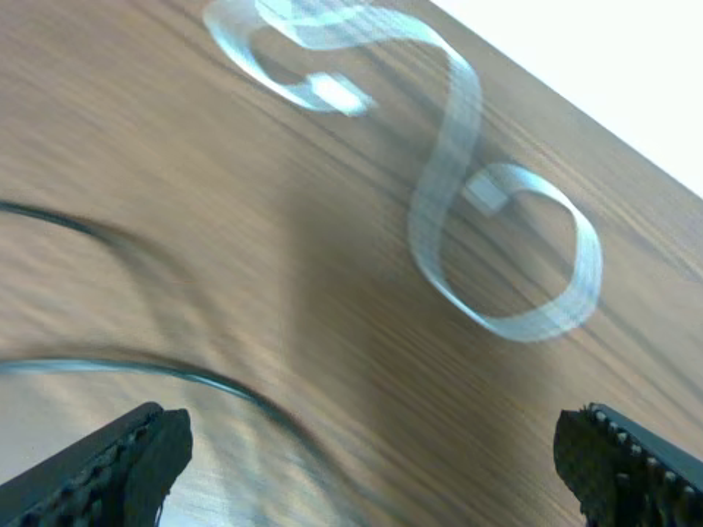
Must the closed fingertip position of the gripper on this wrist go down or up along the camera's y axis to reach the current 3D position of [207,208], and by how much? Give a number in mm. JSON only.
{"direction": "up", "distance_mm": 64}

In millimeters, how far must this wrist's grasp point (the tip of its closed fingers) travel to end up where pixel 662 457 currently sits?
51

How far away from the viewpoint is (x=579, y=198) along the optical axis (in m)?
0.31

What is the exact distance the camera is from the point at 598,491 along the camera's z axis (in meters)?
0.09

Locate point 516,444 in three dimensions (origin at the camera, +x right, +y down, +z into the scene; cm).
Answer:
(8.8, 9.7, 24.9)

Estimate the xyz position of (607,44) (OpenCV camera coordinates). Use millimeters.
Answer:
(164, -141, 295)

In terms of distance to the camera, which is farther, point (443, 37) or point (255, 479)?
point (443, 37)

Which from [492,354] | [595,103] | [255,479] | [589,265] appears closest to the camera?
[255,479]

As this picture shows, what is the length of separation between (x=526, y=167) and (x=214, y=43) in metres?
0.21

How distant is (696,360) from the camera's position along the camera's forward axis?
0.925ft

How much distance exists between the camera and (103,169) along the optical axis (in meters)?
0.26

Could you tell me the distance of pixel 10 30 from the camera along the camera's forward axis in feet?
0.92

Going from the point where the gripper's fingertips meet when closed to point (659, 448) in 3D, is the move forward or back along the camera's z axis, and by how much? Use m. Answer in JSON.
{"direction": "back", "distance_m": 0.023}

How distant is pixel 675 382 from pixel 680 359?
16mm

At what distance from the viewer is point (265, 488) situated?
225 mm

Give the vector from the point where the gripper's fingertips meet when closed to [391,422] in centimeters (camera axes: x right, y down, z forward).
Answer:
(1.7, 4.8, 14.8)

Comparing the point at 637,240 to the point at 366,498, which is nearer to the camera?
the point at 366,498

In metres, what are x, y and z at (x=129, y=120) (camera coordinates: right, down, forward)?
(-0.125, -0.080, 0.273)

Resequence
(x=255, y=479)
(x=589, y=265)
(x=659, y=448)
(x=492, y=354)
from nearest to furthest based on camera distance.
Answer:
(x=659, y=448) → (x=255, y=479) → (x=492, y=354) → (x=589, y=265)

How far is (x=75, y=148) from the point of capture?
0.26 m

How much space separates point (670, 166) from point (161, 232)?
0.34 m

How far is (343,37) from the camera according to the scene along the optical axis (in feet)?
1.04

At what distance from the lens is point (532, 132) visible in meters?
0.32

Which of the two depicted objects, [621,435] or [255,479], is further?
[255,479]

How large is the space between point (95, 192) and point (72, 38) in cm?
10.1

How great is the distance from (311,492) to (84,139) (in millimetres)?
221

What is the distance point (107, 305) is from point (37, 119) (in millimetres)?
114
